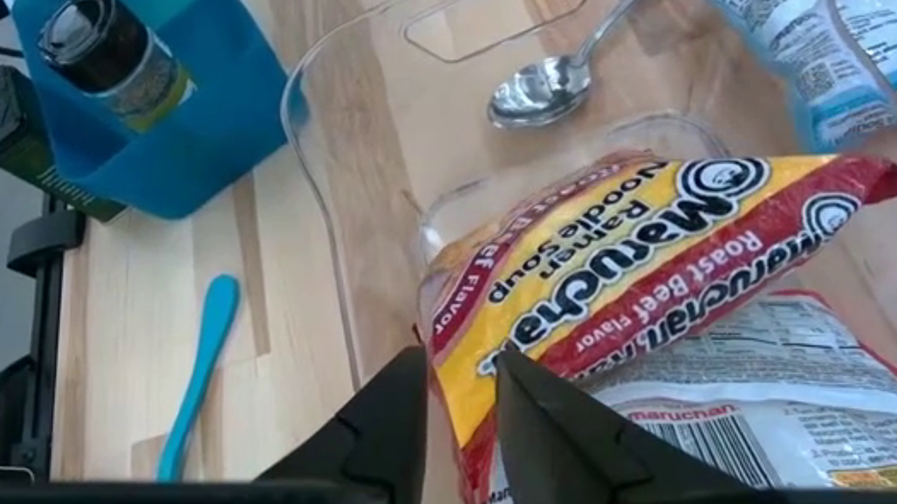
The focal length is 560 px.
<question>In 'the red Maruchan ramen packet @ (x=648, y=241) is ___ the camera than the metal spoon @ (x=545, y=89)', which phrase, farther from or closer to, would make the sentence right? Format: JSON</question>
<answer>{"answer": "closer to"}</answer>
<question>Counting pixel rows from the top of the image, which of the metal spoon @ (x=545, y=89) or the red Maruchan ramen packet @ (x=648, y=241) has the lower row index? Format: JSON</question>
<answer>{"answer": "the metal spoon"}</answer>
